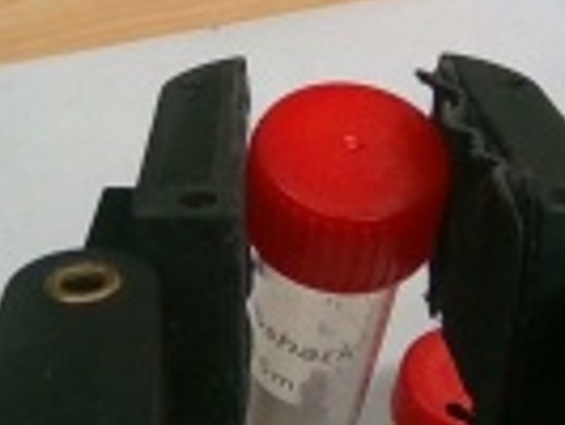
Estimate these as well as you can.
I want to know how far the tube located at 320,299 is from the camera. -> 91 millimetres.
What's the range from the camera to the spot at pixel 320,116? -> That's 90 millimetres.
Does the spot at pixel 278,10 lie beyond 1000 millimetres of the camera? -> no
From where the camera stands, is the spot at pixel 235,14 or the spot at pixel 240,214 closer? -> The spot at pixel 240,214, I think.
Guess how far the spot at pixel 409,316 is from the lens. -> The spot at pixel 409,316 sits about 311 millimetres away.
